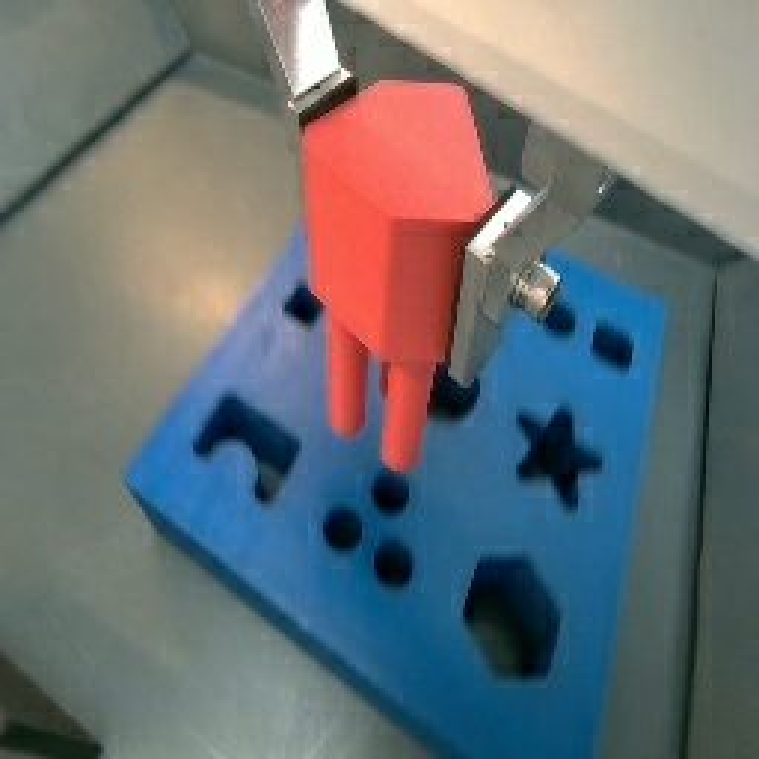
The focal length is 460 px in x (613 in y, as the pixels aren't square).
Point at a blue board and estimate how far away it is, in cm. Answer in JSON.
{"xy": [437, 618], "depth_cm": 19.8}
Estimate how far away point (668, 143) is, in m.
0.066
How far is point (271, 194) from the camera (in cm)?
39.5
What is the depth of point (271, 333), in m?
0.264
